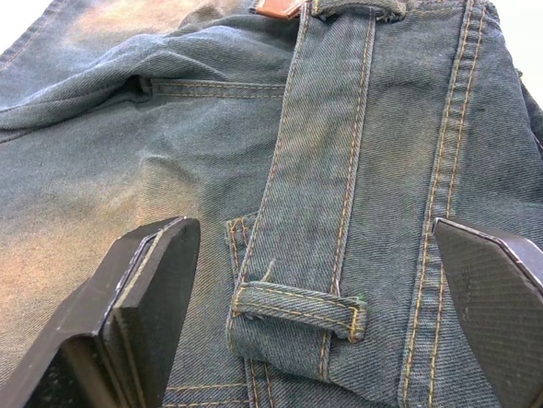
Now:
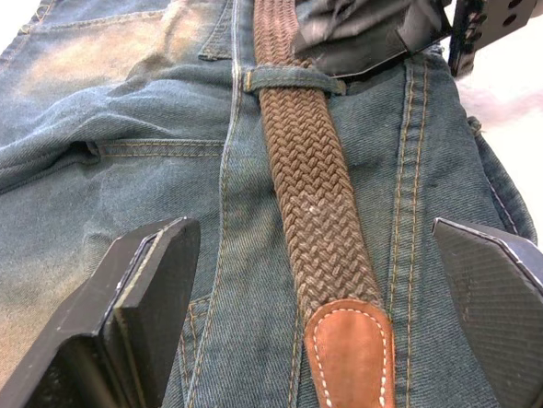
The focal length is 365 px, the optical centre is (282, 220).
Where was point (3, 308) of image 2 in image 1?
[58, 220]
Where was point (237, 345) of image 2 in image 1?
[284, 251]
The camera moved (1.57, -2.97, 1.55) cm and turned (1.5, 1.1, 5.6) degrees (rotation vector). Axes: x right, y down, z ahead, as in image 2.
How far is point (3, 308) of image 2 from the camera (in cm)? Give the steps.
Same point in image 1: (58, 220)
Lens distortion: small
With the camera's turn undone = (58, 220) rotated by (-1.5, -1.1, -5.6) degrees = (50, 252)
Parallax in y = 252 - 308 = -56 px
Pixels from centre = 252 - 220 = 32 px
Depth = (focal length · move down - pixels from centre · move ahead) / parallax = (365 · (-2.97) - 32 · 1.55) / (-56) = (-1084.05 - 49.6) / (-56) = -1133.65 / (-56) = 20.2 cm
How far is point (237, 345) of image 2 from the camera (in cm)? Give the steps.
Same point in image 1: (284, 251)
Lens distortion: small
With the camera's turn undone = (284, 251) rotated by (-1.5, -1.1, -5.6) degrees = (280, 261)
Parallax in y = 261 - 345 = -84 px
Pixels from centre = 261 - 220 = 41 px
Depth = (focal length · move down - pixels from centre · move ahead) / parallax = (365 · (-2.97) - 41 · 1.55) / (-84) = (-1084.05 - 63.55) / (-84) = -1147.6 / (-84) = 13.7 cm
